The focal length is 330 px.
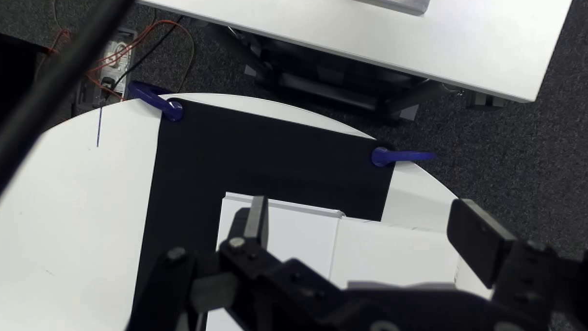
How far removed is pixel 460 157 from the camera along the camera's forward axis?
3.992 ft

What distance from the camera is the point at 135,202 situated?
0.560 metres

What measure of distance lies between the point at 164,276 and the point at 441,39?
1.581ft

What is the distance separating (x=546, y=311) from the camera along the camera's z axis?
0.080 meters

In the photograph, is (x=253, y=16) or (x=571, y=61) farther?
(x=571, y=61)

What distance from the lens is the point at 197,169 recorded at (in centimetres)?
53.9

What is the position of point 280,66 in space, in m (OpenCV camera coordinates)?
(-0.048, -0.354, 1.190)

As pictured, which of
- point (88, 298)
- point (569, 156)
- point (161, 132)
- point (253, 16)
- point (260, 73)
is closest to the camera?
point (253, 16)

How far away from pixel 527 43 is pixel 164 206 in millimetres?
588

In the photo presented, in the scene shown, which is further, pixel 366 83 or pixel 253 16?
pixel 366 83

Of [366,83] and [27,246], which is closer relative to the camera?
[27,246]

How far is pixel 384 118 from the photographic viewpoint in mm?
1188

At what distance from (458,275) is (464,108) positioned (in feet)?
2.866

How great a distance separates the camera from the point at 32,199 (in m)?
0.584

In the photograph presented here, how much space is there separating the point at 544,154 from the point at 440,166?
1.166 ft

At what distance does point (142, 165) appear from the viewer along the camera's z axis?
21.67 inches

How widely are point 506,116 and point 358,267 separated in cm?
101.5

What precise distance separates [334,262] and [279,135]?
0.686ft

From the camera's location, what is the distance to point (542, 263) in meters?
0.100

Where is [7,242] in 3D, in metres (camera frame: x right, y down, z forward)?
(-0.520, 0.140, 0.600)

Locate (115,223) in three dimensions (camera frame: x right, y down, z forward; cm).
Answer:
(-30.7, 9.9, 56.9)

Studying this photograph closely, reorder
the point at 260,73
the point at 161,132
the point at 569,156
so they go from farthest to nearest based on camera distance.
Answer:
1. the point at 569,156
2. the point at 260,73
3. the point at 161,132

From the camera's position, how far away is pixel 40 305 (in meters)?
0.606
